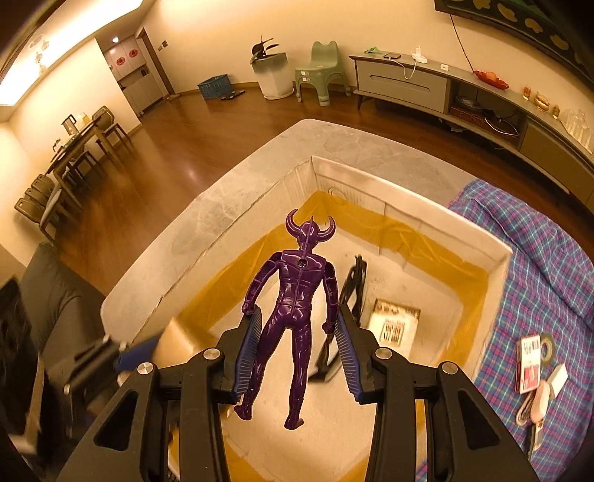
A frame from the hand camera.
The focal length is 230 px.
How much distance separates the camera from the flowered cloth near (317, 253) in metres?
I'd need a view that shows the flowered cloth, and this one doesn't.
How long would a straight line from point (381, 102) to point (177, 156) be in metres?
~1.746m
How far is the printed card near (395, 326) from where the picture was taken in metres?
~0.209m
